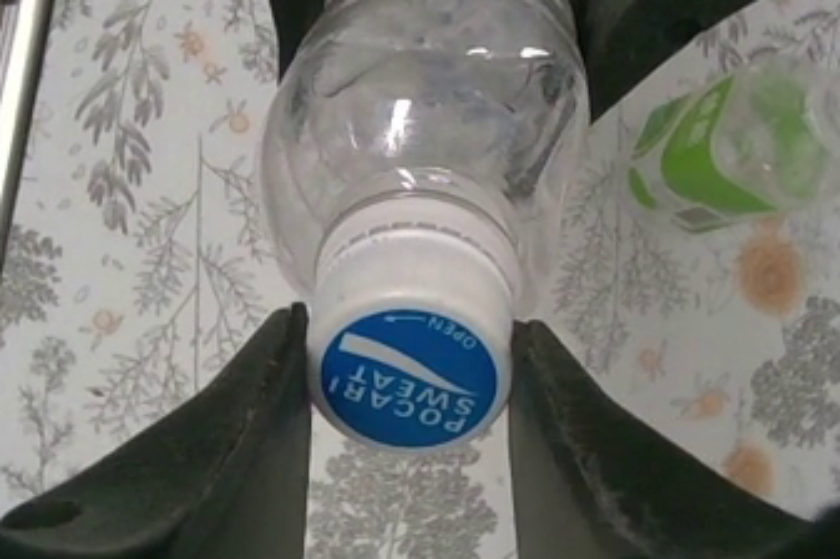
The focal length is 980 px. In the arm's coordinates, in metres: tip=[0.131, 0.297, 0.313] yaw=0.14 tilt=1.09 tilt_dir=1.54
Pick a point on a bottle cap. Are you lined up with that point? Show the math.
Bottle cap: at (402, 370)
Going straight down, the gripper lands at: (414, 339)
Error right in the picture ~ -0.005 m
Error up in the picture ~ -0.005 m
Picture right, in the arm's axes = (cos(yaw), sin(yaw)) = (cos(0.14), sin(0.14)) = (0.990, 0.140)
Picture up, in the arm's axes = (-sin(yaw), cos(yaw)) = (-0.140, 0.990)
Move = error right * picture right + error up * picture up = -0.005 * (0.990, 0.140) + (-0.005) * (-0.140, 0.990) = (-0.004, -0.006) m
Target = tip + move = (0.131, 0.297) + (-0.004, -0.006) = (0.127, 0.291) m
Distance to move = sqrt((-0.004)**2 + (-0.006)**2) = 0.007 m
Lined up (within 0.02 m)? 0.007 < 0.02, so yes
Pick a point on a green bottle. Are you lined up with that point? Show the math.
Green bottle: at (721, 148)
Going straight down, the gripper lands at: (414, 339)
Error right in the picture ~ 0.197 m
Error up in the picture ~ 0.098 m
Picture right, in the arm's axes = (cos(yaw), sin(yaw)) = (cos(0.14), sin(0.14)) = (0.990, 0.140)
Picture up, in the arm's axes = (-sin(yaw), cos(yaw)) = (-0.140, 0.990)
Move = error right * picture right + error up * picture up = 0.197 * (0.990, 0.140) + 0.098 * (-0.140, 0.990) = (0.181, 0.125) m
Target = tip + move = (0.131, 0.297) + (0.181, 0.125) = (0.312, 0.422) m
Distance to move = sqrt(0.181**2 + 0.125**2) = 0.220 m
Lined up (within 0.02 m)? 0.220 >= 0.02, so no
